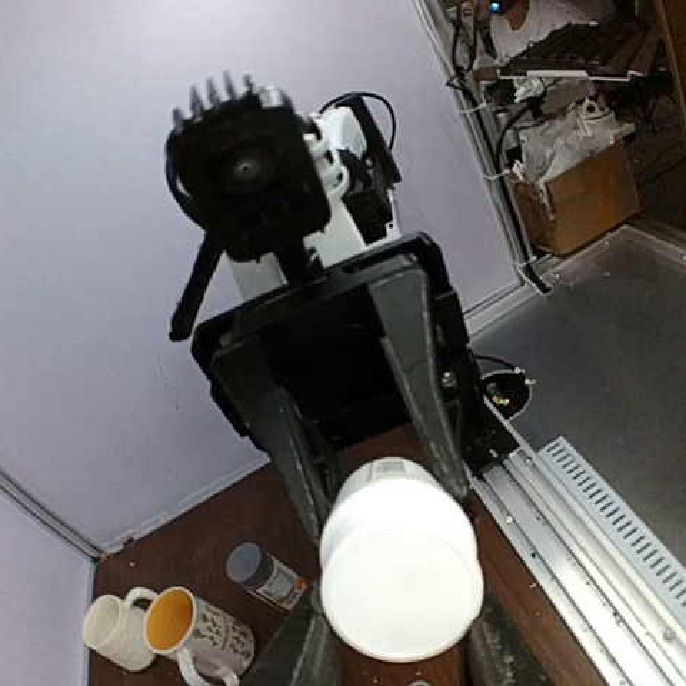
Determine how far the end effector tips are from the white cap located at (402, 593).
14 mm
